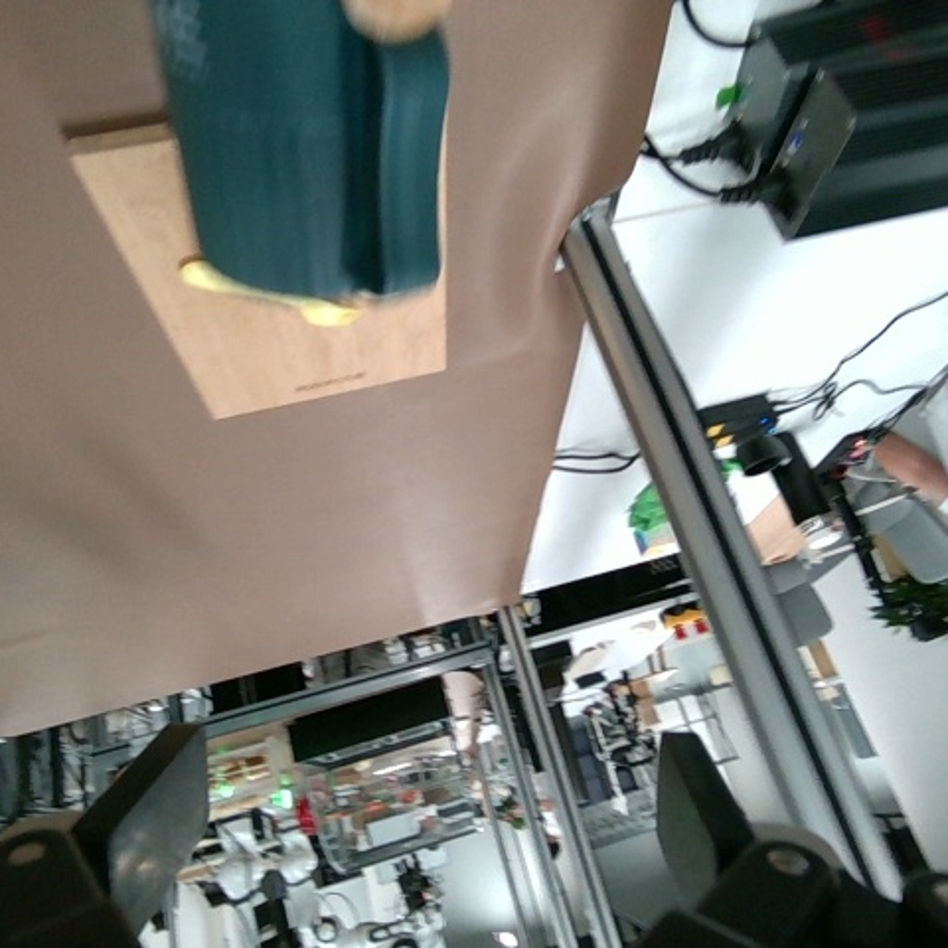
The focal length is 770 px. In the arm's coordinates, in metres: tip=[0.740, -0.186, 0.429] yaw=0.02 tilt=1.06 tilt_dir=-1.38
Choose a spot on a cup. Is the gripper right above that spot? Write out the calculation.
Cup: at (301, 139)
Going straight down, the gripper lands at: (299, 261)
Gap right in the picture ~ 0.010 m
Gap up in the picture ~ 0.037 m
Picture right, in the arm's axes = (cos(yaw), sin(yaw)) = (cos(0.02), sin(0.02)) = (1.000, 0.020)
Picture up, in the arm's axes = (-sin(yaw), cos(yaw)) = (-0.020, 1.000)
Move = gap right * picture right + gap up * picture up = 0.010 * (1.000, 0.020) + 0.037 * (-0.020, 1.000) = (0.009, 0.037) m
New position = tip + move = (0.740, -0.186) + (0.009, 0.037) = (0.749, -0.149) m
Distance to move = sqrt(0.009**2 + 0.037**2) = 0.038 m
Lined up (within 0.02 m)? 0.038 >= 0.02, so no
